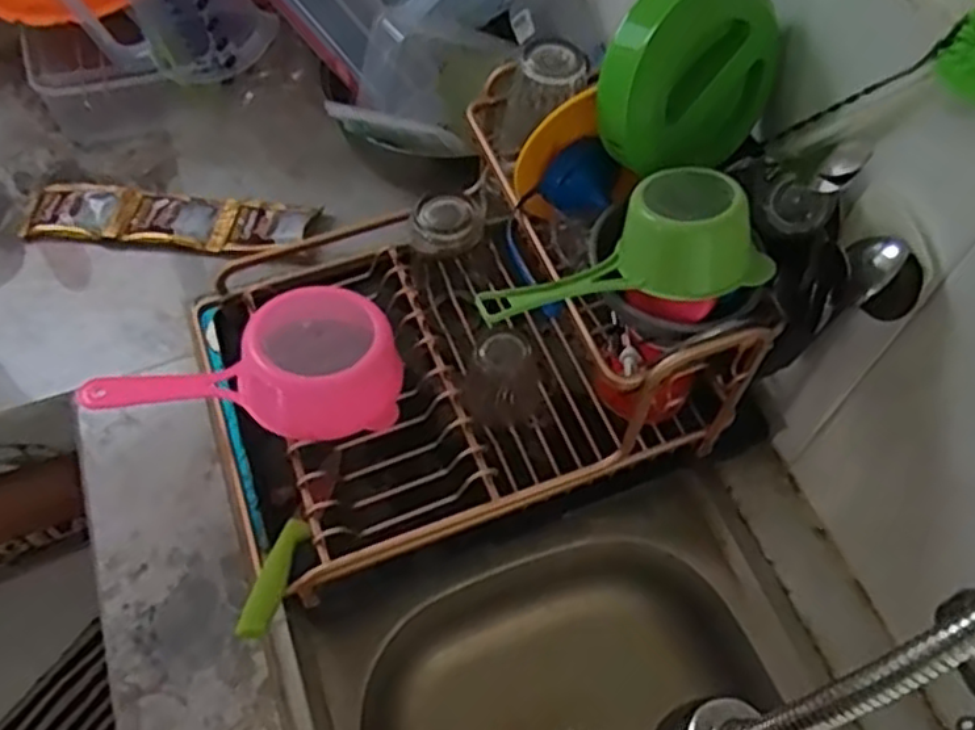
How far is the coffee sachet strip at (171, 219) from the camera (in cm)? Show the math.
Edges: (30, 210), (307, 232)
Real size ≈ 28.1 cm
Size in pixels = √((307 − 30)² + (232 − 210)²) = 278 px
Focal length ≈ 840 px
Depth = focal length × real size ÷ size in pixels = 840 × 28.1 ÷ 278 = 84.9 cm
